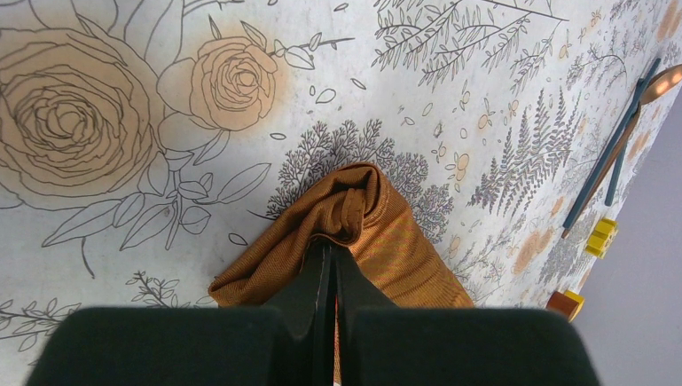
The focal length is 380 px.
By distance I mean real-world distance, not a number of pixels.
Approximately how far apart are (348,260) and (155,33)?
8.1 cm

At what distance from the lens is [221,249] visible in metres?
0.125

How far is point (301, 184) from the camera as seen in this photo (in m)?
0.138

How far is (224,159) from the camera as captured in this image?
114 millimetres

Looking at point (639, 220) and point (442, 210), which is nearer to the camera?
point (442, 210)

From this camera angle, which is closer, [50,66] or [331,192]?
[50,66]

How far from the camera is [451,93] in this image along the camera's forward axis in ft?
0.586

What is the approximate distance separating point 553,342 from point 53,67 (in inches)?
3.93

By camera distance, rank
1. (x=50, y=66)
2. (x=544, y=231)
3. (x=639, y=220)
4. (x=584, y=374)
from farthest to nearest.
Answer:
(x=639, y=220) > (x=544, y=231) > (x=50, y=66) > (x=584, y=374)

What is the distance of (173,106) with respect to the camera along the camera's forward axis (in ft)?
0.322

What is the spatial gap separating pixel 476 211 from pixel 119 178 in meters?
0.209

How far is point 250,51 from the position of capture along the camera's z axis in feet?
0.350

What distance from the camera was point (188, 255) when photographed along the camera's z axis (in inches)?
4.63

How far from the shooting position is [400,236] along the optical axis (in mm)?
173

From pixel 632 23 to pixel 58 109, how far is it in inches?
15.46

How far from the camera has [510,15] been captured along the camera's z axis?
0.187m

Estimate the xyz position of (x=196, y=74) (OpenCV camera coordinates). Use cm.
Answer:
(-3.8, -3.1, 9.9)

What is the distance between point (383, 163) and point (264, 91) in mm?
67

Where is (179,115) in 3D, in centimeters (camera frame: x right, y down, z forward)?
(-4.3, -2.0, 10.0)

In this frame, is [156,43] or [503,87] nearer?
[156,43]

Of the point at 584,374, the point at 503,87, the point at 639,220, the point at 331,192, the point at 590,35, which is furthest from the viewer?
the point at 639,220

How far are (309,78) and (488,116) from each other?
0.413 feet

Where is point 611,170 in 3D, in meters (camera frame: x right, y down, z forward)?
(0.330, -0.027, 0.464)
